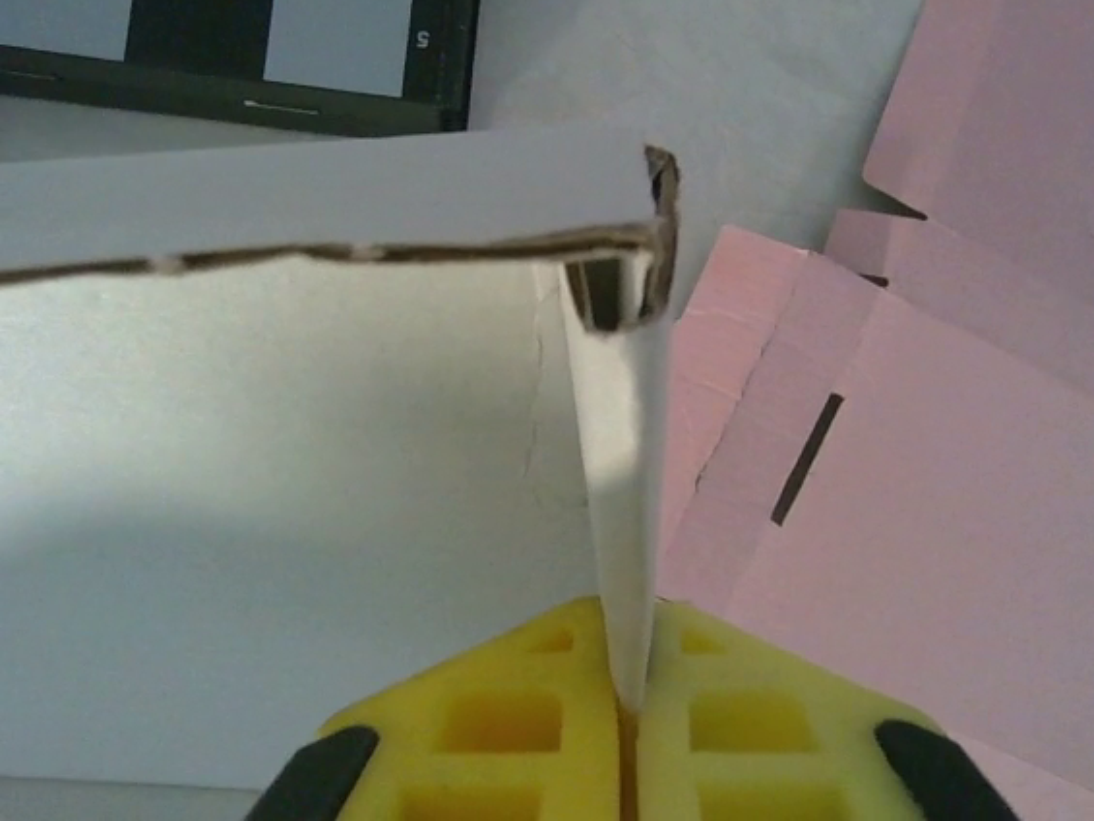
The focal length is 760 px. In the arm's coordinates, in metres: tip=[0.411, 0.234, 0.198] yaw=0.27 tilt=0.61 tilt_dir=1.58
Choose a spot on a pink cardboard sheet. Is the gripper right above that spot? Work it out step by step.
Pink cardboard sheet: at (1007, 473)
Going straight down, the gripper lands at: (530, 521)
Gap right in the picture ≈ 0.186 m
Gap up in the picture ≈ 0.014 m
Picture right, in the arm's axes = (cos(yaw), sin(yaw)) = (cos(0.27), sin(0.27)) = (0.964, 0.267)
Picture up, in the arm's axes = (-sin(yaw), cos(yaw)) = (-0.267, 0.964)
Move = gap right × picture right + gap up × picture up = 0.186 × (0.964, 0.267) + 0.014 × (-0.267, 0.964) = (0.176, 0.063) m
New position = tip + move = (0.411, 0.234) + (0.176, 0.063) = (0.587, 0.297) m
Distance to move = √(0.176² + 0.063²) = 0.187 m
Lined up (within 0.02 m)? 0.187 ≥ 0.02, so no
